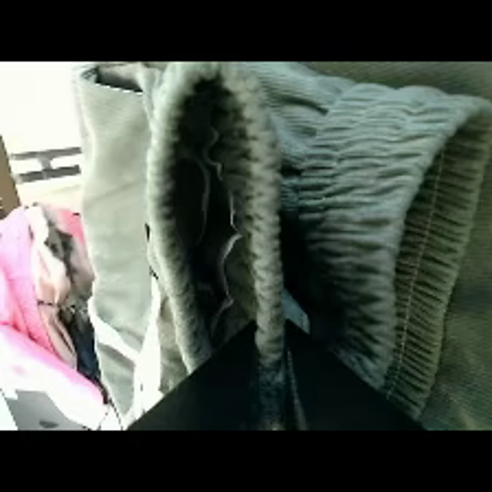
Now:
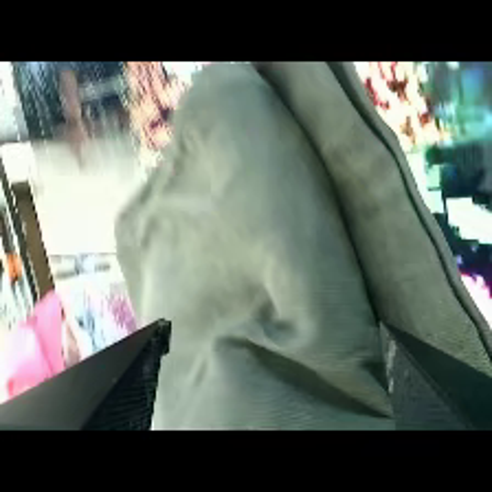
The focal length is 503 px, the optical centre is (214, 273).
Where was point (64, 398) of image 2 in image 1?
on the gripper
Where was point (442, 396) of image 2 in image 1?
on the gripper
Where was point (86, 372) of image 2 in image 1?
on the gripper
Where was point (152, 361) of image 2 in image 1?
on the gripper
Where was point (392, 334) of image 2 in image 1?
on the gripper
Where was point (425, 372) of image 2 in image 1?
on the gripper
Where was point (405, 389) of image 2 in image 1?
on the gripper
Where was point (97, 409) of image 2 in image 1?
on the gripper
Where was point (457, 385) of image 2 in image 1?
on the gripper
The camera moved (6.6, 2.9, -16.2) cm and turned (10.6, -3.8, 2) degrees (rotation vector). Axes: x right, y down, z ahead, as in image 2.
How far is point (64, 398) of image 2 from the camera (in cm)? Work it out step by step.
Match in image 1: it moves with the camera, so can't triangulate
Depth by eye ≈ 11.0 cm
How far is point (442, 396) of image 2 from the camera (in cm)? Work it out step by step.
Match in image 1: it moves with the camera, so can't triangulate
Depth by eye ≈ 11.9 cm
